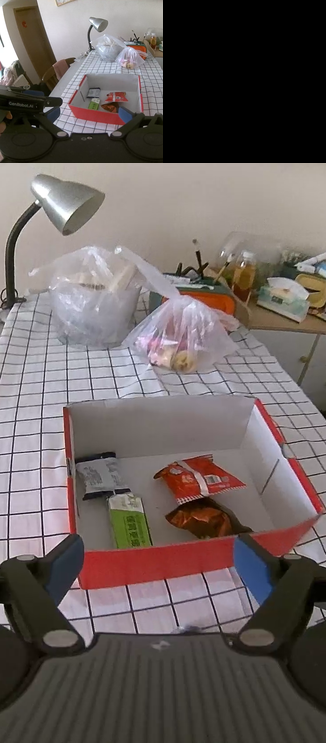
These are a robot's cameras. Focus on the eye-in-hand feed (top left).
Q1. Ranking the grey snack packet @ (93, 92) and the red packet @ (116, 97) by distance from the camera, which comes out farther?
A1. the grey snack packet

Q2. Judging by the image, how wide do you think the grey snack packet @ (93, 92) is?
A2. about 0.063 meters

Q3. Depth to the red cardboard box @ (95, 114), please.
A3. about 0.323 meters

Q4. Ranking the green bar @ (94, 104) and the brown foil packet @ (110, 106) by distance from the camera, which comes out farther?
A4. the green bar

